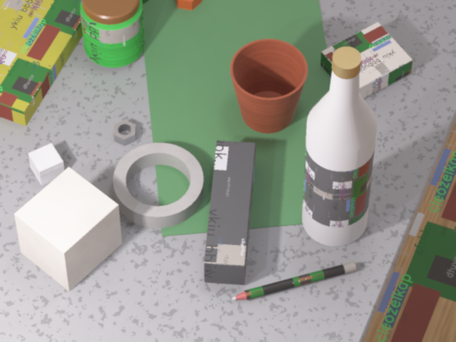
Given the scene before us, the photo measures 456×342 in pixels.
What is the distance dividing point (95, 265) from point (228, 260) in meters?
0.158

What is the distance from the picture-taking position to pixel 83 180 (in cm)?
215.3

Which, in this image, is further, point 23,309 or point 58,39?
point 58,39

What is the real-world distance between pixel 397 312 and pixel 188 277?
104.2 cm

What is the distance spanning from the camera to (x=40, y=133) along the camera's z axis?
7.521ft

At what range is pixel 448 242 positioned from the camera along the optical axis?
3.237m

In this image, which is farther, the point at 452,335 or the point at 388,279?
the point at 452,335

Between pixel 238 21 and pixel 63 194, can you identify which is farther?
pixel 238 21

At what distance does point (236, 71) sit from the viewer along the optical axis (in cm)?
225.9

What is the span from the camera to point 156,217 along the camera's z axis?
7.196 feet

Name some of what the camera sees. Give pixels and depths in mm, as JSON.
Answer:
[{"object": "cup", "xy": [268, 83], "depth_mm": 2313}]

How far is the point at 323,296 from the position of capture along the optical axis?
2.160 m

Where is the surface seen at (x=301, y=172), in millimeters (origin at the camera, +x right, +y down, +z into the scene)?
(87, 1, 2257)

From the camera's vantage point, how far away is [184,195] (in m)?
2.209

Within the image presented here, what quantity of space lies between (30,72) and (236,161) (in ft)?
0.945

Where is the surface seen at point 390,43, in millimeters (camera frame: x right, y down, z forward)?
(199, -156, 2333)

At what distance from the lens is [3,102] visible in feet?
7.488

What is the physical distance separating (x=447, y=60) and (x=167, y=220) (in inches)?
16.63
